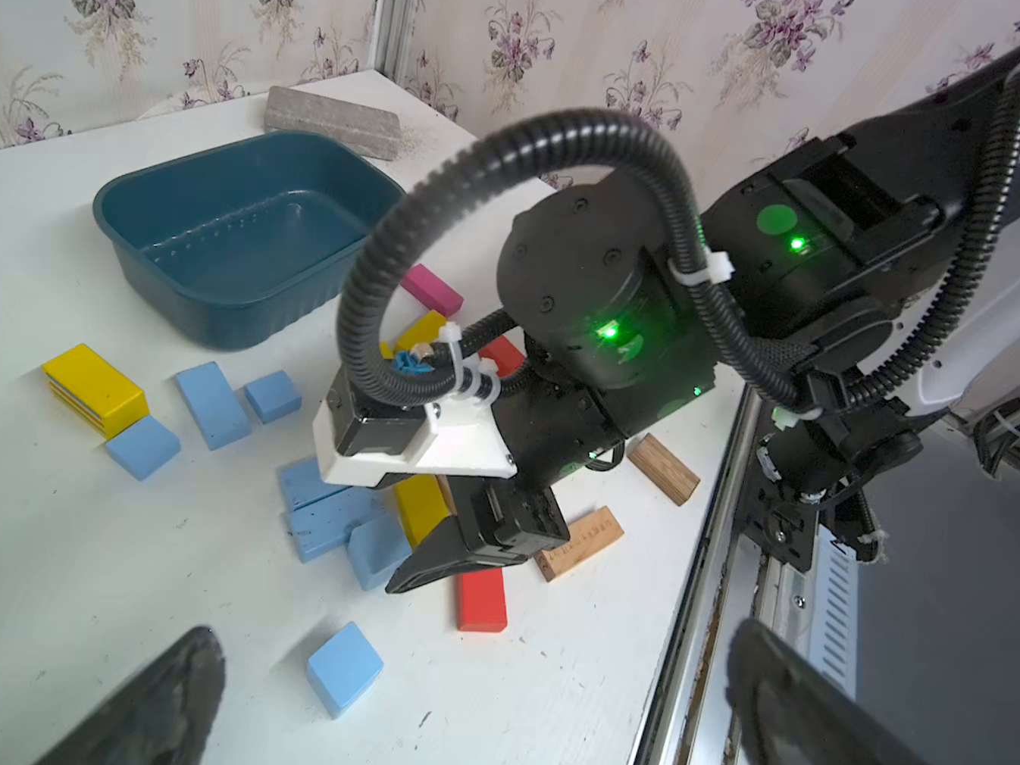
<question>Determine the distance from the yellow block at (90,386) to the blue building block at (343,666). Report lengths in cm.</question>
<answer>They're about 23.2 centimetres apart.</answer>
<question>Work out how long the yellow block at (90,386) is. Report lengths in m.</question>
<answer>It's about 0.063 metres long.</answer>
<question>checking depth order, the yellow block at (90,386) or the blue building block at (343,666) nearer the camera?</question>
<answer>That's the blue building block.</answer>
